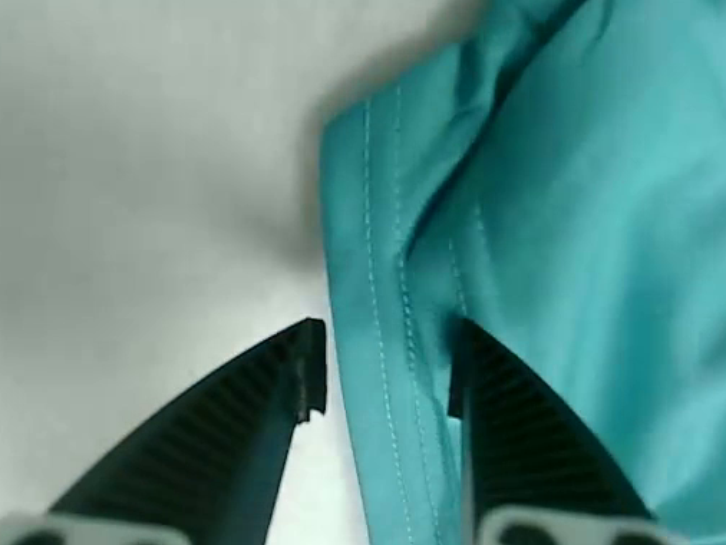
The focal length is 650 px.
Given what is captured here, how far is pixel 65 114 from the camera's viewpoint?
124 millimetres

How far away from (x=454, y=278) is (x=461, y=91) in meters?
0.036

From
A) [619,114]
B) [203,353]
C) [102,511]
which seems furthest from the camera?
[203,353]

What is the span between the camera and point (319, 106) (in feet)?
0.413

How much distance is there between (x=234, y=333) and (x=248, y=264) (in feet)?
0.053

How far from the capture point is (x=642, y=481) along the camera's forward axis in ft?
0.481

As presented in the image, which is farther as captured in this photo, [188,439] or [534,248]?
[534,248]

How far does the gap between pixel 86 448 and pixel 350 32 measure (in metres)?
0.109

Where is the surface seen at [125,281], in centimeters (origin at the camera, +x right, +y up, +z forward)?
(-5.0, -0.2, 13.6)

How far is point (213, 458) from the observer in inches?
3.64

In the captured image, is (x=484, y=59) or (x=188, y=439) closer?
(x=188, y=439)

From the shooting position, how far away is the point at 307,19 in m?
0.120

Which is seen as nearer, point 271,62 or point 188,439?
point 188,439

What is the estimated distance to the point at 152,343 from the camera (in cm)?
14.1

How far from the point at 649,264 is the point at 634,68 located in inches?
1.60

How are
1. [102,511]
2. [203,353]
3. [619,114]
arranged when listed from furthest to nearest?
[203,353]
[619,114]
[102,511]

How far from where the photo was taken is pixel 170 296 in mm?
138

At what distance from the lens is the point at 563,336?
132mm

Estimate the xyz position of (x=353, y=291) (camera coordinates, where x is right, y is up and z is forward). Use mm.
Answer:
(-2, -4, 130)

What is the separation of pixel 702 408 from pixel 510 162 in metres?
0.071

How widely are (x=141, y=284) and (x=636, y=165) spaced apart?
0.336 feet

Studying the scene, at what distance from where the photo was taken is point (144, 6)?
0.118m

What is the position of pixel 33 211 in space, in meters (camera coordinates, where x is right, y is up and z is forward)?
(-0.066, 0.012, 0.130)
